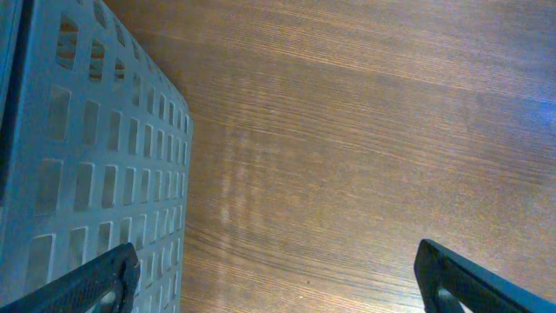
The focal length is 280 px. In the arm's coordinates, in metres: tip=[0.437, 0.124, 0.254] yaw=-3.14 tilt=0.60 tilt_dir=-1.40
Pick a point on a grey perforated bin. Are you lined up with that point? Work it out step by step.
Grey perforated bin: at (88, 175)
Going straight down, the gripper lands at: (301, 212)
Error right in the picture ≈ -0.114 m
Error up in the picture ≈ 0.030 m
Picture right, in the arm's axes = (cos(yaw), sin(yaw)) = (cos(-3.14), sin(-3.14)) = (-1.000, -0.002)
Picture up, in the arm's axes = (-sin(yaw), cos(yaw)) = (0.002, -1.000)
Move = error right * picture right + error up * picture up = -0.114 * (-1.000, -0.002) + 0.030 * (0.002, -1.000) = (0.114, -0.030) m
Goal = tip + move = (0.437, 0.124) + (0.114, -0.030) = (0.551, 0.094) m
Distance to move = sqrt(0.114^2 + (-0.030)^2) = 0.118 m
Lined up (within 0.02 m)? 0.118 >= 0.02, so no
